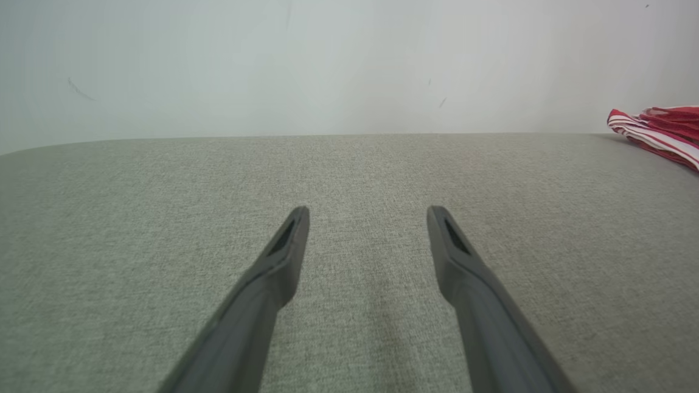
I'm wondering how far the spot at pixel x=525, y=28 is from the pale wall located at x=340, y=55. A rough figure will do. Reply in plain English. Roughly 302 mm.
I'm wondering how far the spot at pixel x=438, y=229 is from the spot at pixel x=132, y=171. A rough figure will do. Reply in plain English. Roughly 248 mm.
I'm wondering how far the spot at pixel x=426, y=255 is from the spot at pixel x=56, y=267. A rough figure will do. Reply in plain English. Roughly 194 mm.
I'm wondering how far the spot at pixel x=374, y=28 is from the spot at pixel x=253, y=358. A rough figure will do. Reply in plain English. Roughly 443 mm.
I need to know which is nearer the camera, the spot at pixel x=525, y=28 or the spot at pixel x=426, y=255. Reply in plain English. The spot at pixel x=426, y=255 is closer.
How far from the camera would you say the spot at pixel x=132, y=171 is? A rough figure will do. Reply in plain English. I'd say 235 mm.
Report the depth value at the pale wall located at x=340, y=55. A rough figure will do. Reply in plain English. The camera is 422 mm from the pale wall located at x=340, y=55.
